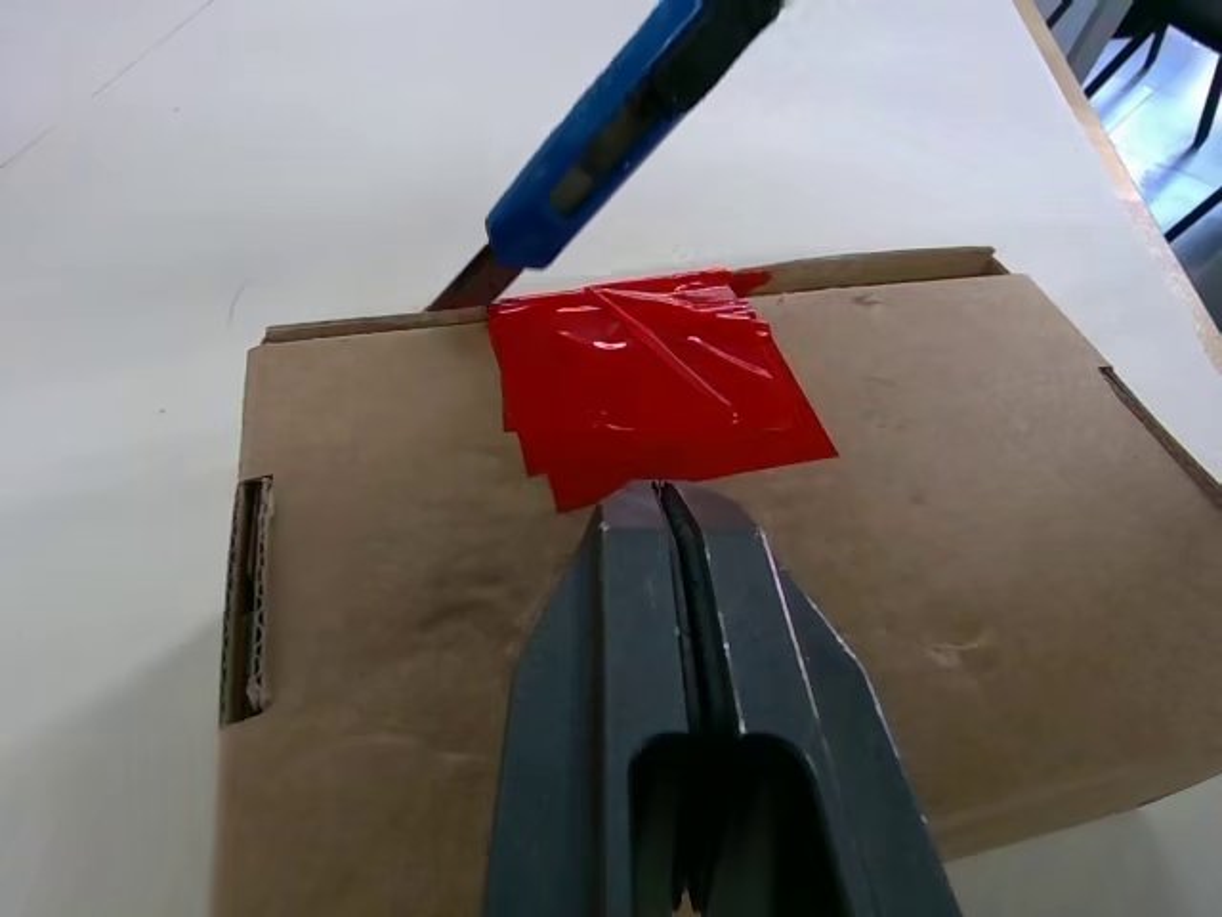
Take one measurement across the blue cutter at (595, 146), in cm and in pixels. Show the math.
Actual size: about 1.3 cm
Edges: (565, 119), (627, 175)
Size in the image = sqrt((627 - 565)^2 + (175 - 119)^2) = 84 px
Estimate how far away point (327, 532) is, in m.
0.104
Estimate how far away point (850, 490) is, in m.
0.114
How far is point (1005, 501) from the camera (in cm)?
11.4
